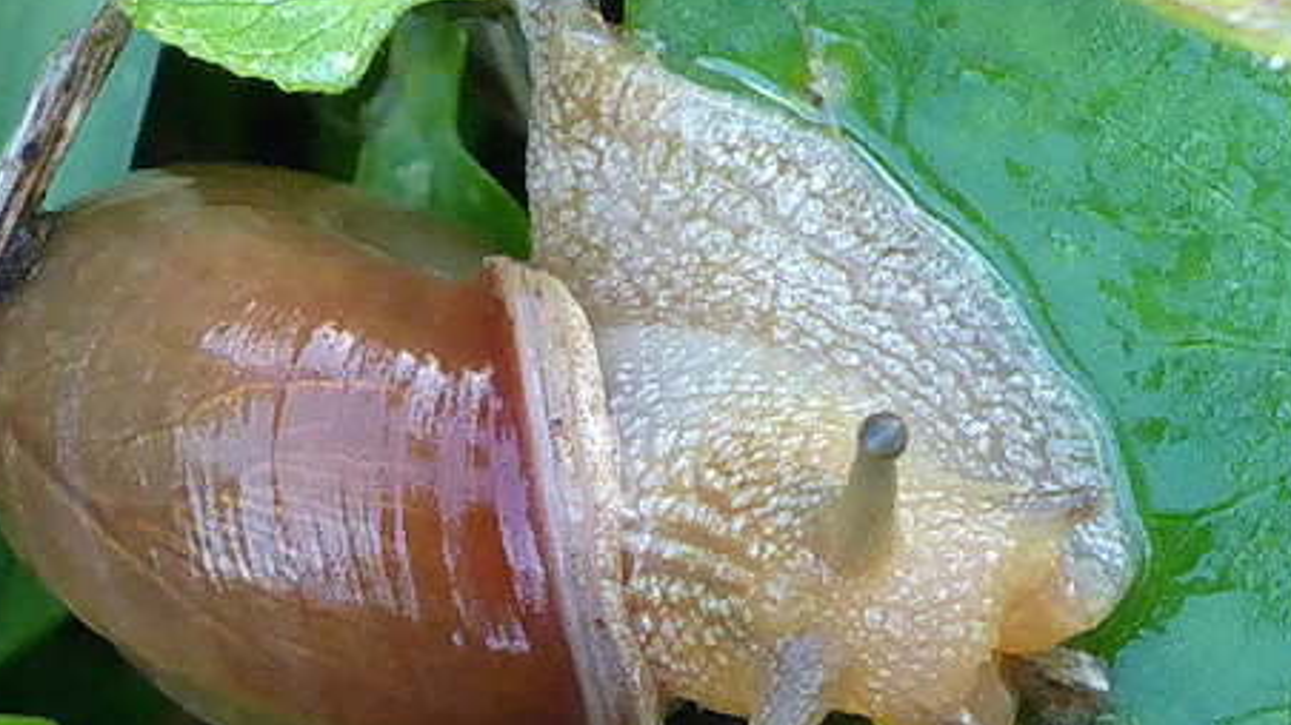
The depth of the brown glossy shell seen at x=318, y=478 is one hundred twenty-one millimetres.
The estimated depth of the point at x=184, y=617 from the camera is one hundred twenty-three millimetres.
Relative to the camera, the point at x=666, y=443 sits at a depth of one hundred twenty-four millimetres.
